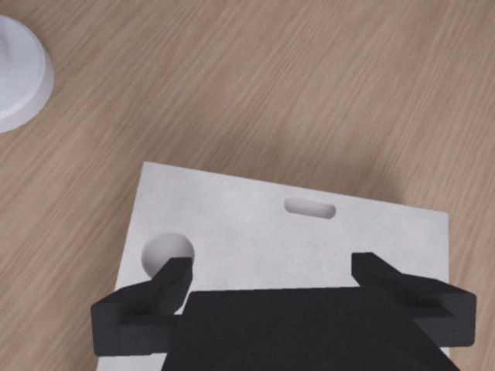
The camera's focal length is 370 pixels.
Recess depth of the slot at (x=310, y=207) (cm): 0.5
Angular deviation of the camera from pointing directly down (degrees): 16
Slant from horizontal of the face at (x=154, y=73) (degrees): 0
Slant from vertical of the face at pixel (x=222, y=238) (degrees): 90
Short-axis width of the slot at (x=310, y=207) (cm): 1.1
